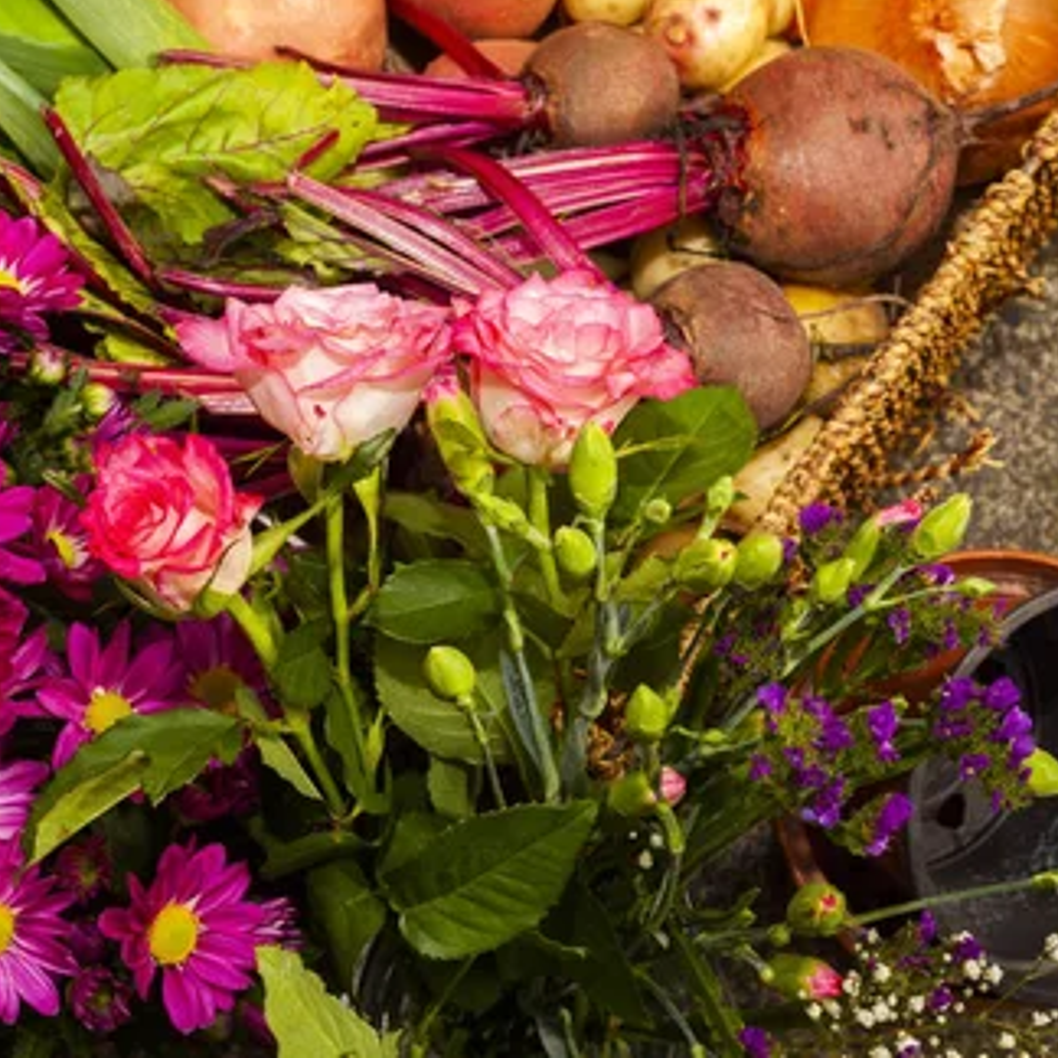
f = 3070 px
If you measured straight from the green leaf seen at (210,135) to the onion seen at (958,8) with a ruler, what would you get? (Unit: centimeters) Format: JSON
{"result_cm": 22.9}
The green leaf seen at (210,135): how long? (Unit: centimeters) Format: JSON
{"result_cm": 8.2}
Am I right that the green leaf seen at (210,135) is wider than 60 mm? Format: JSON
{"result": false}
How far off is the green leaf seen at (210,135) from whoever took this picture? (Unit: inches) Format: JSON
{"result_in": 33.3}
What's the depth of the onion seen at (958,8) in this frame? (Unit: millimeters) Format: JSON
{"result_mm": 931}
